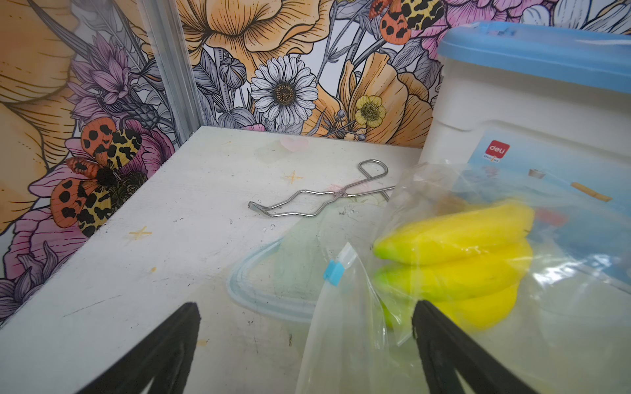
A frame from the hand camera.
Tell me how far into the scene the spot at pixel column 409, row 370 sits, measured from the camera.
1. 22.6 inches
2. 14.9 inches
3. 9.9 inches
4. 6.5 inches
4

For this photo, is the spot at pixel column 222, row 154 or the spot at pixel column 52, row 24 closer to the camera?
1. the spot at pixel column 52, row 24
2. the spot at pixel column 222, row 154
1

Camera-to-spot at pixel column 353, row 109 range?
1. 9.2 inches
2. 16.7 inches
2

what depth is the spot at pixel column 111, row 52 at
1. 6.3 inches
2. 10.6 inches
2

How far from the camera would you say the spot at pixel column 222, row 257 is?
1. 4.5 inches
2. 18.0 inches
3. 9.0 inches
3

